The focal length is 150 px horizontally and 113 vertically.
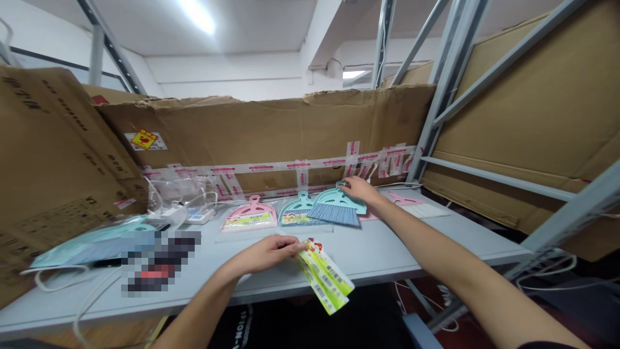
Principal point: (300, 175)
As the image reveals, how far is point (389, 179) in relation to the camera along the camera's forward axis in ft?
2.24

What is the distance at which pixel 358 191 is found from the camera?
0.48 metres

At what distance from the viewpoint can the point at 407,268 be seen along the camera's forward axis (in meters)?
0.32

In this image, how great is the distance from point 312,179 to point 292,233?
0.27 m

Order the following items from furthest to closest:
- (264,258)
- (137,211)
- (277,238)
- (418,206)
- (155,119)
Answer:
1. (137,211)
2. (418,206)
3. (155,119)
4. (277,238)
5. (264,258)

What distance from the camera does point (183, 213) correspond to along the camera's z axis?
48.4 centimetres

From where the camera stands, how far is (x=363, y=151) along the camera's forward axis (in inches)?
22.30

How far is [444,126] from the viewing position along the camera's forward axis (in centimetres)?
53.3

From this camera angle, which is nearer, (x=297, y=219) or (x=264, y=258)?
(x=264, y=258)

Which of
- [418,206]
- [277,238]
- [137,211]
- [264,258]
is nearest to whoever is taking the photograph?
[264,258]

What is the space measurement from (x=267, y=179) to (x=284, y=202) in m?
0.13

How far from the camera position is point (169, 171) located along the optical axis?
54.9 centimetres

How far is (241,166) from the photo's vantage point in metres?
0.54

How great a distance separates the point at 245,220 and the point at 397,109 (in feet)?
2.26

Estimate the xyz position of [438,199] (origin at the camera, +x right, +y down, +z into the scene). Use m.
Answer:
(0.538, 0.123, 0.600)

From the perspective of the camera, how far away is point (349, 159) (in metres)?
0.57

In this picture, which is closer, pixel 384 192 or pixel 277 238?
pixel 277 238

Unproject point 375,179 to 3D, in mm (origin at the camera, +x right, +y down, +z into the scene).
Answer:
(318, 26, 656)

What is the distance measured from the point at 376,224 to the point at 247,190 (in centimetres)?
48.4

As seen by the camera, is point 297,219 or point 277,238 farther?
point 297,219

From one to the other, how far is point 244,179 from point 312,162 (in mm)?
267

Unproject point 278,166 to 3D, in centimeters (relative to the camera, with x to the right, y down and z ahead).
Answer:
(-7.7, -4.1, 54.7)

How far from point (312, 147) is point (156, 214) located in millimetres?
589
